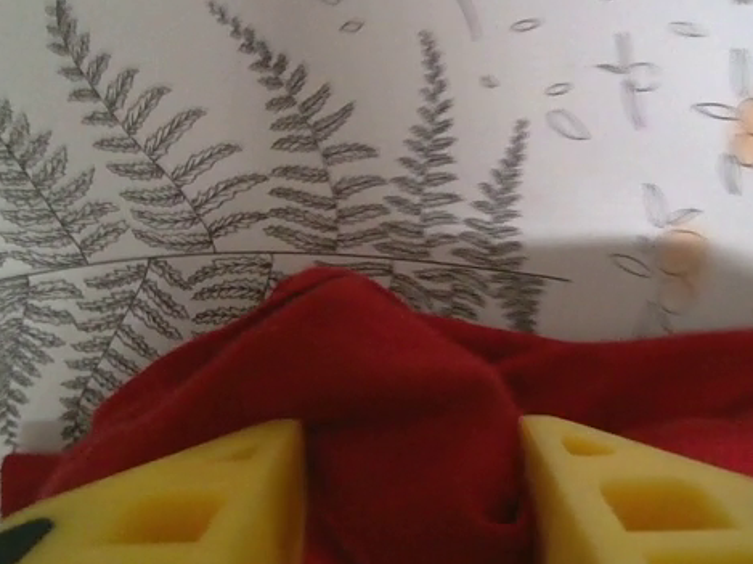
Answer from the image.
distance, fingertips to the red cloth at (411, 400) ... 0.4 inches.
